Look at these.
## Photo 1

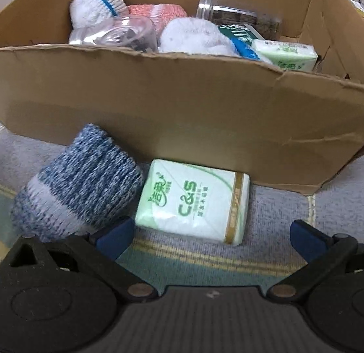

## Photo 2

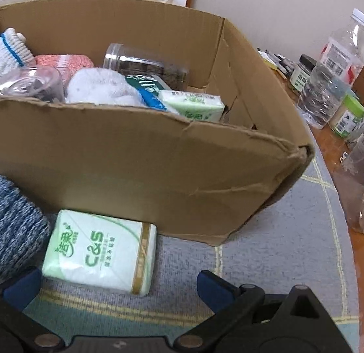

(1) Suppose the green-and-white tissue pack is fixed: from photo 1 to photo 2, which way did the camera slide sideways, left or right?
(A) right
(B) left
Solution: A
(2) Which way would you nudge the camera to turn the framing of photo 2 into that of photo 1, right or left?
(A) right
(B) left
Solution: B
